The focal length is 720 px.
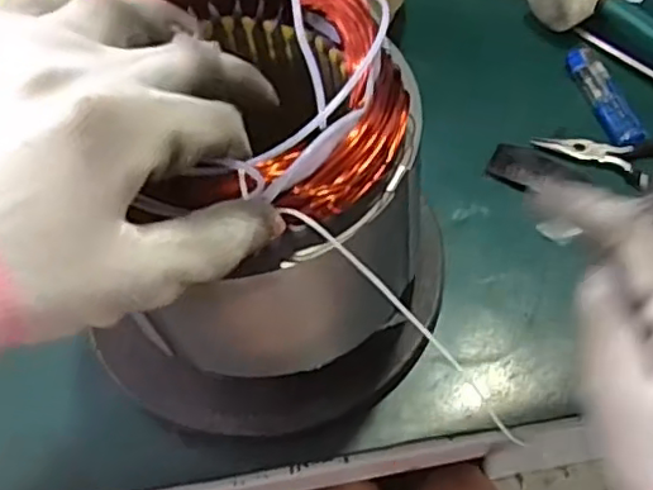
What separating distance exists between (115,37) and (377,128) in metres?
0.093

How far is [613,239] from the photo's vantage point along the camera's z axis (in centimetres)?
23.3

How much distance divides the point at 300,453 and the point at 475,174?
0.202 meters

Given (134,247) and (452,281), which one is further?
(452,281)

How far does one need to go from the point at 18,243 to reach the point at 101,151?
0.033m

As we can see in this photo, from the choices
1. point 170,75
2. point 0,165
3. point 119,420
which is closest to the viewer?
point 0,165

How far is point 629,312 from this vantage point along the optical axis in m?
0.229

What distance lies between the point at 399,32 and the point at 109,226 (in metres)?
0.356

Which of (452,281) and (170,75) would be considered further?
(452,281)

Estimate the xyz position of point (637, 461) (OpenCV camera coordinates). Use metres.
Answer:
(0.104, 0.073, 0.226)

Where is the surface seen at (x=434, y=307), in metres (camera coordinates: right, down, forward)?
(0.063, 0.036, 0.407)

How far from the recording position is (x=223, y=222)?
9.68 inches

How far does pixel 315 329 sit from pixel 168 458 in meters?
0.097

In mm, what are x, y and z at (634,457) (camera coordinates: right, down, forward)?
(103, 72, 226)

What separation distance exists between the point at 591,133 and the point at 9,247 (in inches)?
14.41

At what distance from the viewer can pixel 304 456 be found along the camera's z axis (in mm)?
390

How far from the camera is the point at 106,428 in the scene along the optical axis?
1.313ft

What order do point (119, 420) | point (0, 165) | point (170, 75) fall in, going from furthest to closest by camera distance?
point (119, 420), point (170, 75), point (0, 165)

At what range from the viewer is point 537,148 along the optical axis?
18.15 inches

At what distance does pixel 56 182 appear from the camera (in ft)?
0.712

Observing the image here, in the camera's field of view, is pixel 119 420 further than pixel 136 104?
Yes

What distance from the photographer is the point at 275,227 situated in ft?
0.856

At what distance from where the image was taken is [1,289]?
0.212m
